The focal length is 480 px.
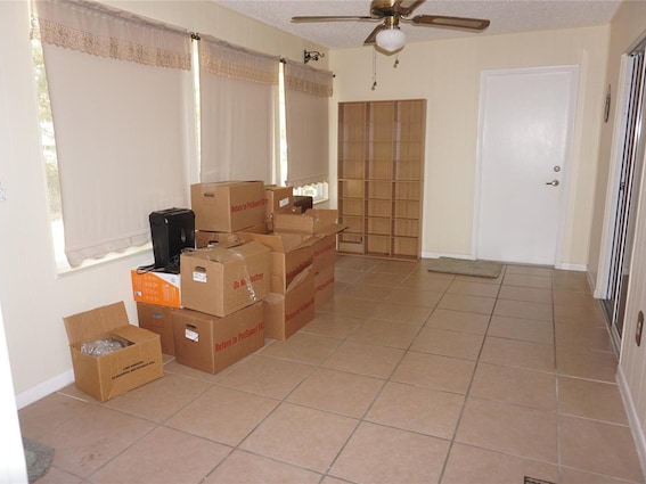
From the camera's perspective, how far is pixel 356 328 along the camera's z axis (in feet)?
11.8

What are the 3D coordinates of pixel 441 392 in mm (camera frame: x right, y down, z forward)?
(652, 828, 2658)

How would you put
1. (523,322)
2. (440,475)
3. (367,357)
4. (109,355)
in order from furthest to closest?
1. (523,322)
2. (367,357)
3. (109,355)
4. (440,475)

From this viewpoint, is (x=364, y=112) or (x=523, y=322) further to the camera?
(x=364, y=112)

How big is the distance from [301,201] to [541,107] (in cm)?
272

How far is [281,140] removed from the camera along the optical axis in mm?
4938

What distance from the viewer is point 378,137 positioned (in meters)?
5.72

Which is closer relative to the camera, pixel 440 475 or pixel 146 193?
pixel 440 475

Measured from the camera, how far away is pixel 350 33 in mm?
4956

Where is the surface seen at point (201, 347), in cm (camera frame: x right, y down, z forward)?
(-73, 63, 287)

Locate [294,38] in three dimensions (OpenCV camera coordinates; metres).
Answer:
(-0.29, -2.09, 4.94)

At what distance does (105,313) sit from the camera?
9.49ft

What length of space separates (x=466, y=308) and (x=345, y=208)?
2.38 meters

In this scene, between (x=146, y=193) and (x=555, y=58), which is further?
(x=555, y=58)

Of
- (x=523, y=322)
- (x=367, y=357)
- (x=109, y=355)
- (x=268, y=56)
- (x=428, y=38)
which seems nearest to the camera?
(x=109, y=355)

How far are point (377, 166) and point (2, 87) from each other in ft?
13.5

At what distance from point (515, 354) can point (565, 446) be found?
0.98 metres

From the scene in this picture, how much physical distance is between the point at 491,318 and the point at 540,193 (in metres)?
2.09

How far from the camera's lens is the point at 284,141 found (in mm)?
4946

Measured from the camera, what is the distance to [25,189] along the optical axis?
2.44m

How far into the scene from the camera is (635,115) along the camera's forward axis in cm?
375

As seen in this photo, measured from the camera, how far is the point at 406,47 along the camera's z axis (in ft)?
18.0

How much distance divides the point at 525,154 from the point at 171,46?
12.4ft
